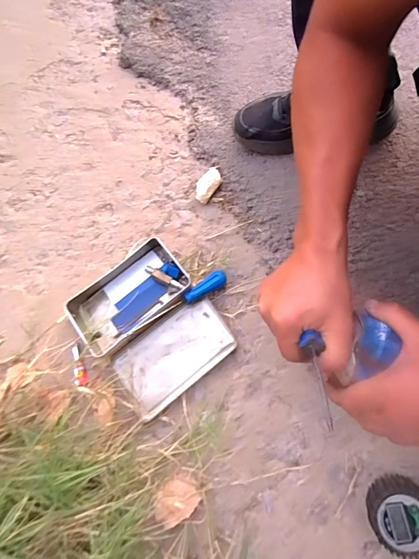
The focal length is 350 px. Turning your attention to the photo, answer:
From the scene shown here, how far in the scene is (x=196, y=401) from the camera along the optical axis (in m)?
0.55

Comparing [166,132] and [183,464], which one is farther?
[166,132]

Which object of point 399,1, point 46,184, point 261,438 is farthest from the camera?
point 46,184

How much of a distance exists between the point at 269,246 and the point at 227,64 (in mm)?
379

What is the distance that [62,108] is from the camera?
25.95 inches

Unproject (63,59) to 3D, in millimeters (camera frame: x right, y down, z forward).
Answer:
(-320, -486, 675)

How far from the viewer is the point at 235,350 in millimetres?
555

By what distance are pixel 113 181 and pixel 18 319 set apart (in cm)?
27.5

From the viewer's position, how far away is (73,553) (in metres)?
0.47

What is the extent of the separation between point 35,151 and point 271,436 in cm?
63.6

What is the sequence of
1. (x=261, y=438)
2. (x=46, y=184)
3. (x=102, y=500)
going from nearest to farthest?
(x=102, y=500) → (x=261, y=438) → (x=46, y=184)

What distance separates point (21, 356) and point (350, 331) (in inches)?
19.21

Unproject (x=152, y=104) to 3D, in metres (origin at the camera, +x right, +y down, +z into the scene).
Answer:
(-0.115, -0.363, 0.645)

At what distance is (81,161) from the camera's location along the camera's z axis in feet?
2.09

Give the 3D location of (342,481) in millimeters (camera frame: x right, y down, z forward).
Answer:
(175, 248, 514)

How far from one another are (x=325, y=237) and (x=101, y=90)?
60.6 cm

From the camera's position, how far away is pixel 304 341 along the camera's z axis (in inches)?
12.07

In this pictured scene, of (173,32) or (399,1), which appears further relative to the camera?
(173,32)

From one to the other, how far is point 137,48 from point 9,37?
32.8 cm

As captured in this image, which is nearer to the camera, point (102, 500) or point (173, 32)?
point (102, 500)

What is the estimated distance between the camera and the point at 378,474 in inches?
19.86

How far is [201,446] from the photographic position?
1.699ft

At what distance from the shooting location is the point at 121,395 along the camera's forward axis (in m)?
0.53
